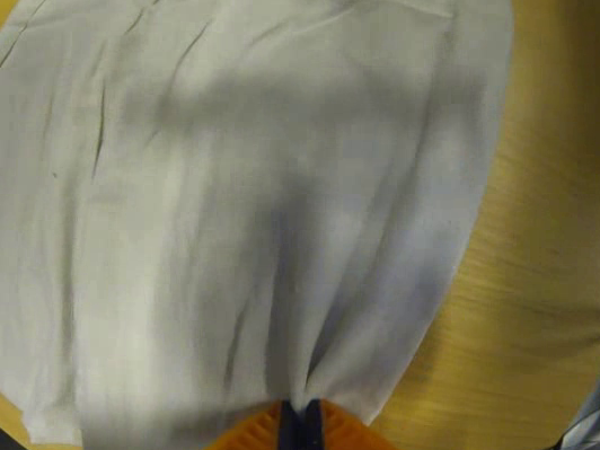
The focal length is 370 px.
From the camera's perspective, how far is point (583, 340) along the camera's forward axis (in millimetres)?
113

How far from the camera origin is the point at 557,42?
11.3 cm

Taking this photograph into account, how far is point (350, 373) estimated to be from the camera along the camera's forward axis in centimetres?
12.4

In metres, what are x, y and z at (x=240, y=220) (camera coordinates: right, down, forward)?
(-0.021, -0.002, 0.127)

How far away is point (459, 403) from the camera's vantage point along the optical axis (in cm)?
12.1

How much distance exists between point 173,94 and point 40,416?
0.21m

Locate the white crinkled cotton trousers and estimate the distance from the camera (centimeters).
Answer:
[252, 138], 12.7 centimeters

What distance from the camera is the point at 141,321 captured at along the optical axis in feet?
0.42

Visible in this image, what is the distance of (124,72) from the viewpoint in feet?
0.45

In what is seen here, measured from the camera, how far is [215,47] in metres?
0.13

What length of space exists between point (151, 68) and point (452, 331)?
173 millimetres

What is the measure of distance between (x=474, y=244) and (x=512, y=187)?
2.9cm

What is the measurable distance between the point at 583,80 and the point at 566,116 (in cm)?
2.8

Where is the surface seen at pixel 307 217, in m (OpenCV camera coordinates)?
(0.003, -0.003, 0.124)

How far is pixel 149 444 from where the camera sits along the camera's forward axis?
0.13m

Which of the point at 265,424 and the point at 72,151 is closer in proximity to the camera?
the point at 265,424
